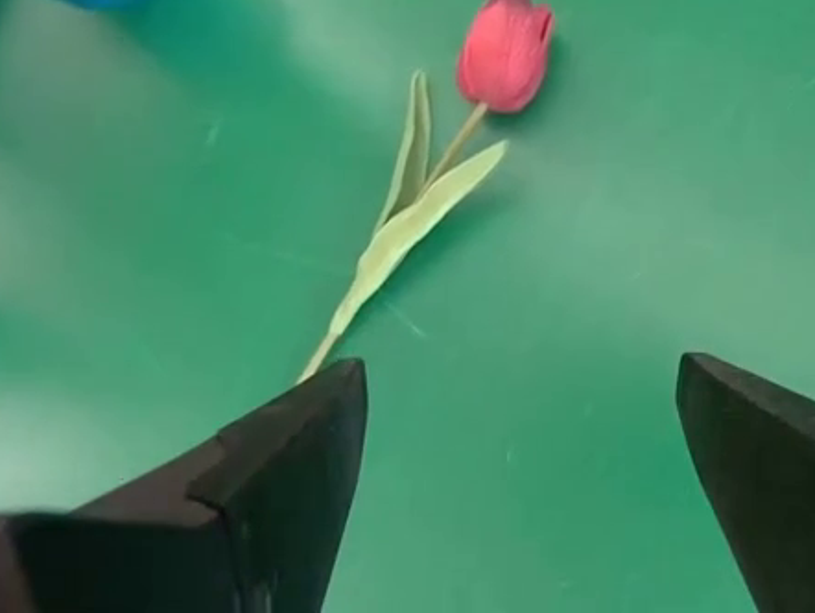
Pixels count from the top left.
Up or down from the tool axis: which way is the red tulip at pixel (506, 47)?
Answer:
up
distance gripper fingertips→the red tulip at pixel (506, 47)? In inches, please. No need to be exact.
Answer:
6 in
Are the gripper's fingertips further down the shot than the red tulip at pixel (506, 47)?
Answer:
yes
